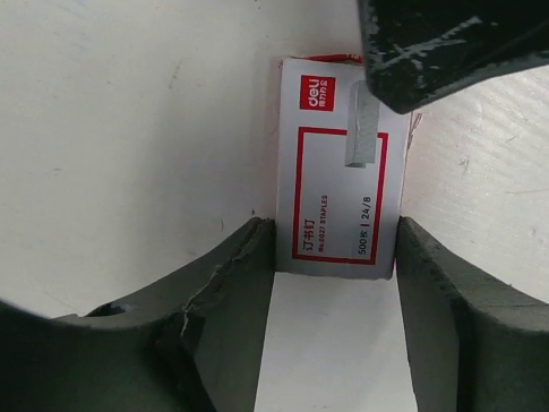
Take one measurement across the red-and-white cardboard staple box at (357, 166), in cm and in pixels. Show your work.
Physical span ≈ 3.8 cm
Edges: (277, 163), (404, 169)
Apparent span = √((404 − 277)² + (169 − 163)²) = 127 px
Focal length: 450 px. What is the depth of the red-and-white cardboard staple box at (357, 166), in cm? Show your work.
Depth = focal length × physical span / apparent span = 450 × 3.8 / 127 = 13.5 cm
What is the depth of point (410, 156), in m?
0.146
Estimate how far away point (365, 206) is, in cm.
13.6
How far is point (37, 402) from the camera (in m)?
0.040
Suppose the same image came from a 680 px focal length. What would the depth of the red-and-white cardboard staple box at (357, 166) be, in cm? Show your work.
Depth = focal length × physical span / apparent span = 680 × 3.8 / 127 = 20.3 cm
